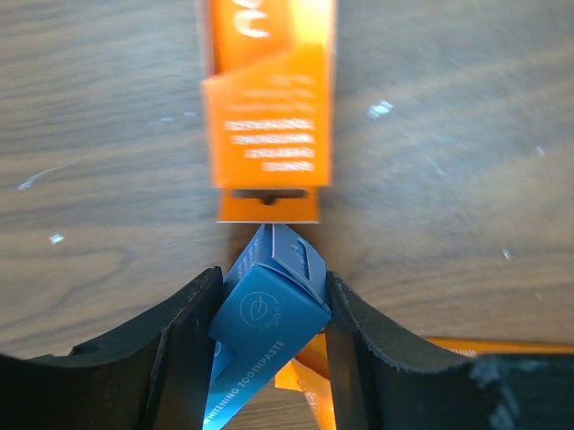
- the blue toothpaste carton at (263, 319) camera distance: 0.116 metres
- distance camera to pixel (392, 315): 0.172 metres
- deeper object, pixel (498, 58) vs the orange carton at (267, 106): Pixel (498, 58)
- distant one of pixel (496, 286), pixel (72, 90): Pixel (496, 286)
